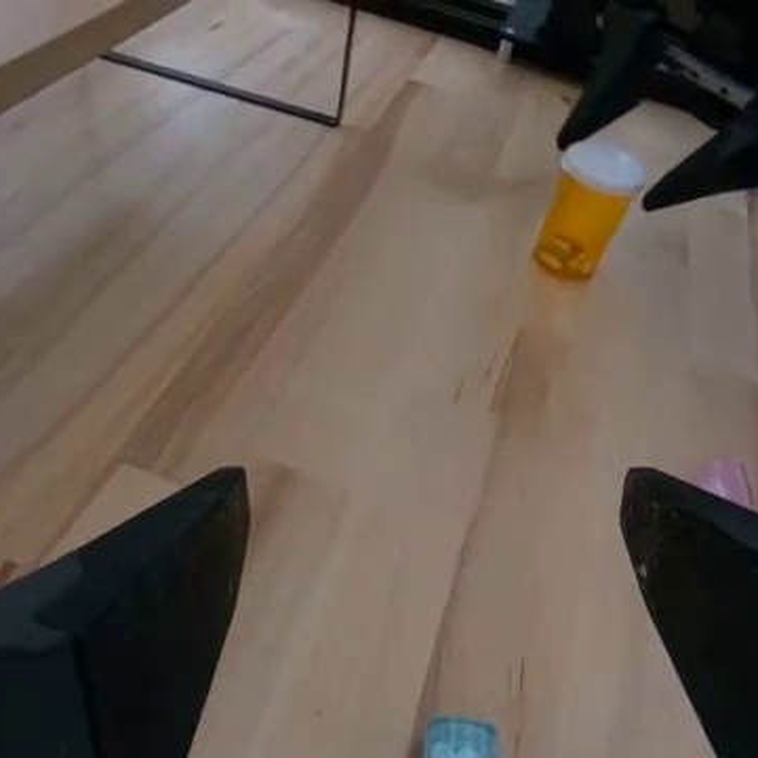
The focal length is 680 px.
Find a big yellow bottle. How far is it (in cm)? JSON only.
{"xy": [599, 169], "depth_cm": 36.4}
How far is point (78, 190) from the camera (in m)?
0.377
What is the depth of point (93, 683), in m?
0.060
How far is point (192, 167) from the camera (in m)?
0.412
